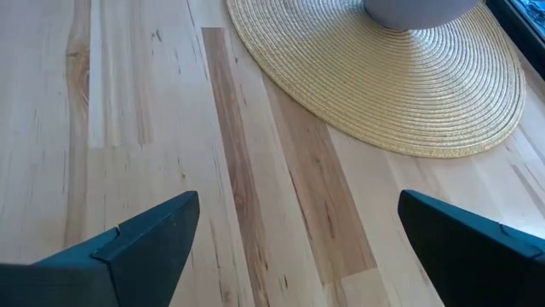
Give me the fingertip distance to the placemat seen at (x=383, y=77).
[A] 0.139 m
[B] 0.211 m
B
